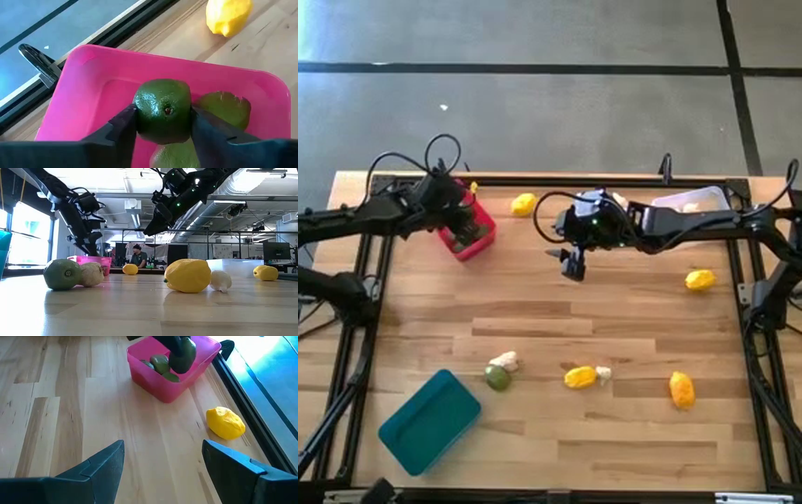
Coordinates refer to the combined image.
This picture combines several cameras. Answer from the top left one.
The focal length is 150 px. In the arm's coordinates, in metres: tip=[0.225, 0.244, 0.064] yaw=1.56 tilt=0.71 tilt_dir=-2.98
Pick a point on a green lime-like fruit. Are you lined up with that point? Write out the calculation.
Green lime-like fruit: pixel (162, 109)
Spot straight below the gripper: (163, 111)
Error right in the picture ≈ 0.001 m
Error up in the picture ≈ -0.003 m
Picture right, in the arm's axes = (cos(yaw), sin(yaw)) = (cos(1.56), sin(1.56)) = (0.011, 1.000)
Picture up, in the arm's axes = (-sin(yaw), cos(yaw)) = (-1.000, 0.011)
Move = error right * picture right + error up * picture up = 0.001 * (0.011, 1.000) + (-0.003) * (-1.000, 0.011) = (0.003, 0.001) m
Target = tip + move = (0.225, 0.244) + (0.003, 0.001) = (0.228, 0.245) m
Length of the move = sqrt(0.003^2 + 0.001^2) = 0.003 m
Lined up (within 0.02 m)? 0.003 < 0.02, so yes
